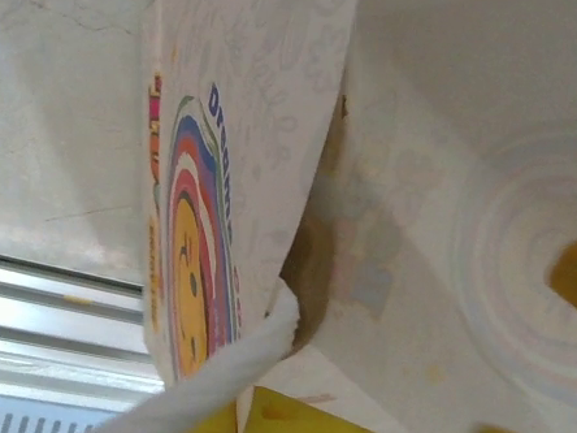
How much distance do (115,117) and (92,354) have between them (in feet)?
0.531

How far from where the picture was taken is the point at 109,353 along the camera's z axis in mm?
342

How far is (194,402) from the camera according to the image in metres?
0.074

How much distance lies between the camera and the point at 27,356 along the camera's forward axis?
1.057ft

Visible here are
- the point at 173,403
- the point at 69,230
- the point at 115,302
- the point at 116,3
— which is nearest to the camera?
the point at 173,403

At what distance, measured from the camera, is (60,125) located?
29.4 centimetres

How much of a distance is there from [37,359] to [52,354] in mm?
11

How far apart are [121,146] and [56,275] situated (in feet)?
0.308

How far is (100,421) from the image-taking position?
0.354 meters

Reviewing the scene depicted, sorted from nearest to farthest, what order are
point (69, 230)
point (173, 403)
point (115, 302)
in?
point (173, 403) < point (69, 230) < point (115, 302)

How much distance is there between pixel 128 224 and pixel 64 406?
0.458 ft

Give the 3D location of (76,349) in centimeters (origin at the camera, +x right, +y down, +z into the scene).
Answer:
(-14.4, 9.0, 33.3)

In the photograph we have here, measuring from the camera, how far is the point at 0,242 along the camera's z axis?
298 mm

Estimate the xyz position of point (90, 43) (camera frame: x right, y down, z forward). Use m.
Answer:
(-0.116, -0.102, 0.289)

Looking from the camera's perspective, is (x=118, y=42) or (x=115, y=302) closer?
(x=118, y=42)

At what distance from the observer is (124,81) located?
0.301m

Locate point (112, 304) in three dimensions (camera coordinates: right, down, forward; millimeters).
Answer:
(-119, 60, 334)

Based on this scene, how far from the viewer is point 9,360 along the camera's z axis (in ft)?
1.042

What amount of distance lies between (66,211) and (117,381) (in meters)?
0.128

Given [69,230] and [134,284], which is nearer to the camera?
[69,230]

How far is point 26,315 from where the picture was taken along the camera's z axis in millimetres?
315

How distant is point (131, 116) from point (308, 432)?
0.891ft
